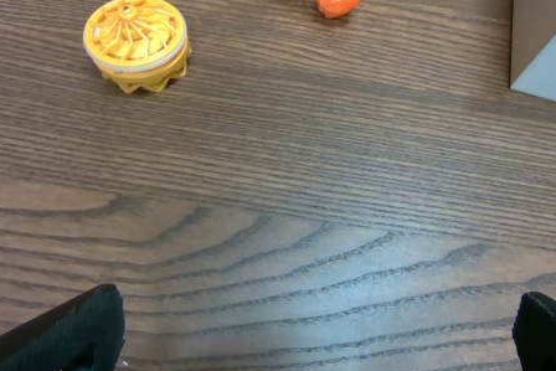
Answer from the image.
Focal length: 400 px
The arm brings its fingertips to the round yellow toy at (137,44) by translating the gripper 9.3 cm left, 3.7 cm up and 13.6 cm forward.
